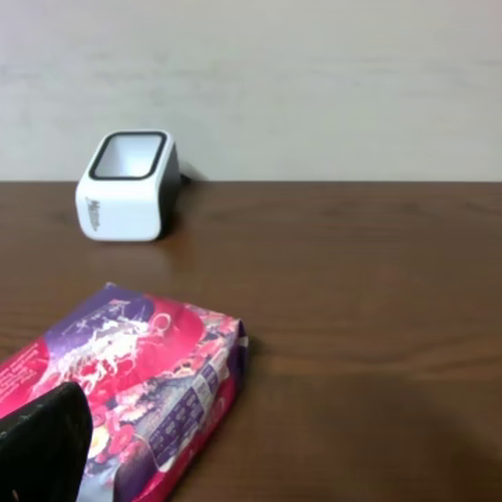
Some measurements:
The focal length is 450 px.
I need the approach-axis distance from the fingertips to the scanner. [mm] A rough figure will do. Write numbers in words. -> Three hundred sixty-two millimetres
Looking at the image, is the scanner situated on the gripper's left or right? -> Left
